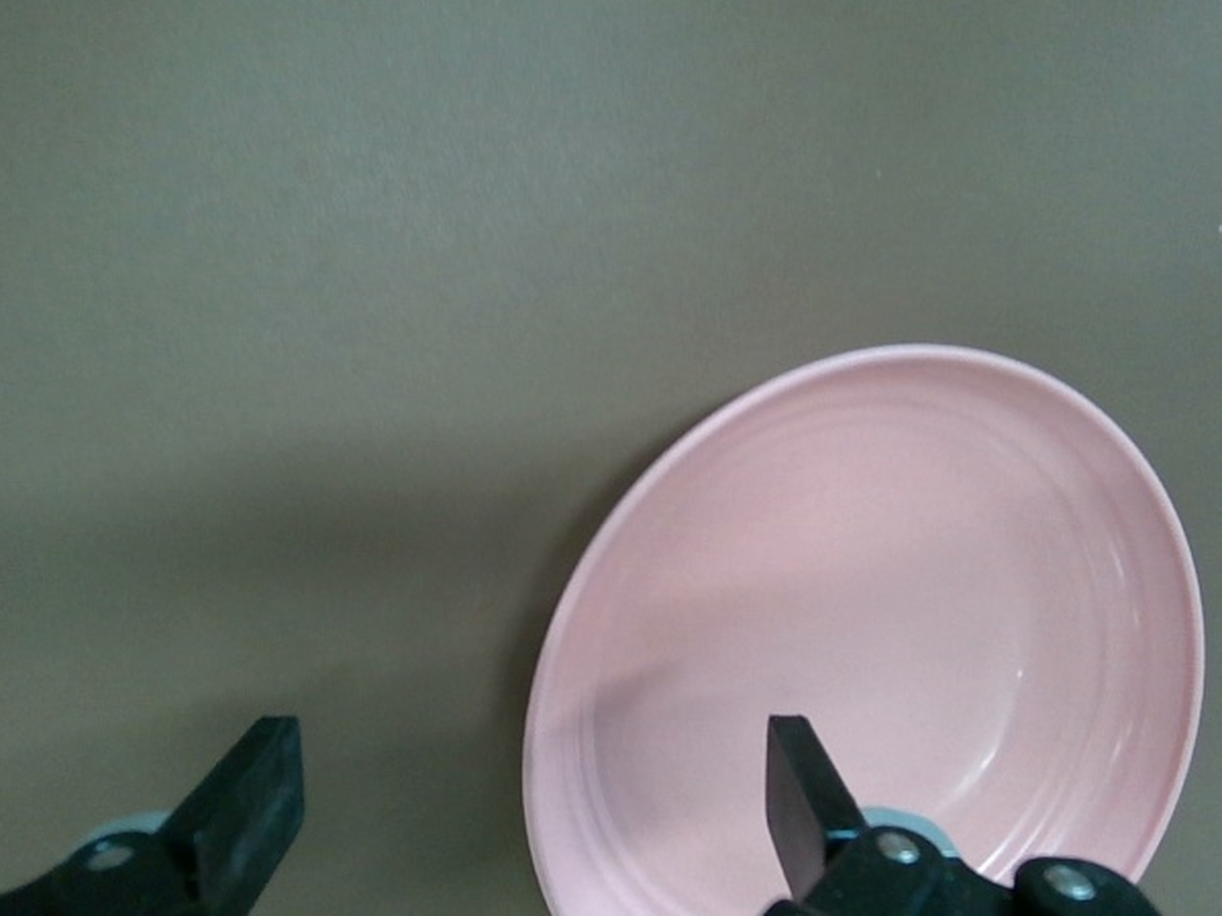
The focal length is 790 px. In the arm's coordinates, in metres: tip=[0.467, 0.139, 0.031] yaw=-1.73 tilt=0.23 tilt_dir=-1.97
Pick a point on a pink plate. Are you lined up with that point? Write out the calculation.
Pink plate: pixel (912, 549)
Spot straight below the gripper: (524, 697)
Gap right in the picture ≈ 0.116 m
Gap up in the picture ≈ 0.019 m
Picture right, in the arm's axes = (cos(yaw), sin(yaw)) = (cos(-1.73), sin(-1.73)) = (-0.159, -0.987)
Picture up, in the arm's axes = (-sin(yaw), cos(yaw)) = (0.987, -0.159)
Move = gap right * picture right + gap up * picture up = 0.116 * (-0.159, -0.987) + 0.019 * (0.987, -0.159) = (0.000, -0.118) m
Target = tip + move = (0.467, 0.139) + (0.000, -0.118) = (0.467, 0.021) m
Distance to move = sqrt(0.000^2 + (-0.118)^2) = 0.118 m
Lined up (within 0.02 m)? 0.118 >= 0.02, so no
